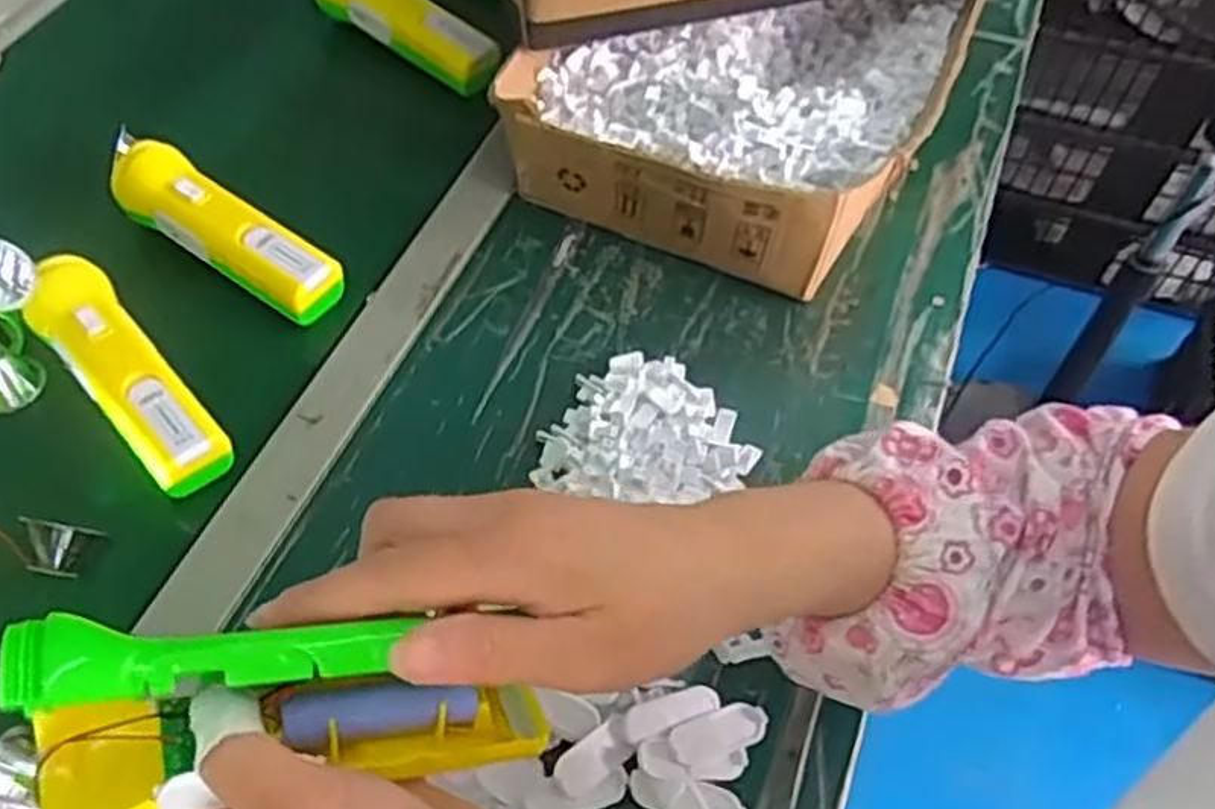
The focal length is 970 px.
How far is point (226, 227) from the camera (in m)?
0.602
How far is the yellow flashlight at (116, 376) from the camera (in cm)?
54.6
